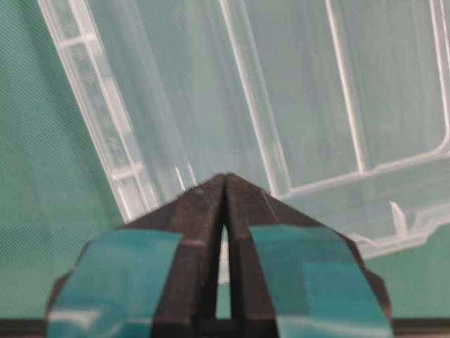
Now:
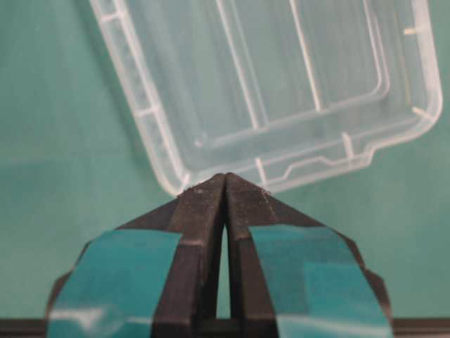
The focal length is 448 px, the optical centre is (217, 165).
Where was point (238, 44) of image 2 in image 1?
[252, 82]
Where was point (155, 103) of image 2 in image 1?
[134, 163]
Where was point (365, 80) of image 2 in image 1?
[429, 133]
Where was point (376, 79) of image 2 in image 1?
[443, 132]
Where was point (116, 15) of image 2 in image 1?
[80, 40]
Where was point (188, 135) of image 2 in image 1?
hidden
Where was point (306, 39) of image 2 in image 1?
[349, 77]
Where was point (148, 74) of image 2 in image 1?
[126, 122]
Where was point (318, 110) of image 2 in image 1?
[361, 173]
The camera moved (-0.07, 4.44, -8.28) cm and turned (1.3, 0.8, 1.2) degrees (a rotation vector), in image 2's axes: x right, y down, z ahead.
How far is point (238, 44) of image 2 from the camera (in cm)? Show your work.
Same point in image 1: (252, 82)
Lens distortion: small
With the camera's turn undone = (252, 82) rotated by (-1.3, -0.8, -1.2) degrees = (244, 92)
Disparity in y = 92 - 44 = 48 px
Pixels from centre = 92 - 165 = -73 px
Depth = (focal length * move down - pixels from centre * move ahead) / disparity = (448 * 4.44 - (-73) * (-8.28)) / 48 = (1989.12 - 604.44) / 48 = 1384.68 / 48 = 28.8 cm
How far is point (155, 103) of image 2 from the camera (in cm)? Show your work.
Same point in image 1: (134, 163)
Lens distortion: small
With the camera's turn undone = (134, 163) rotated by (-1.3, -0.8, -1.2) degrees = (128, 175)
Disparity in y = 175 - 103 = 72 px
Pixels from centre = 175 - 165 = 10 px
Depth = (focal length * move down - pixels from centre * move ahead) / disparity = (448 * 4.44 - 10 * (-8.28)) / 72 = (1989.12 - (-82.8)) / 72 = 2071.92 / 72 = 28.8 cm
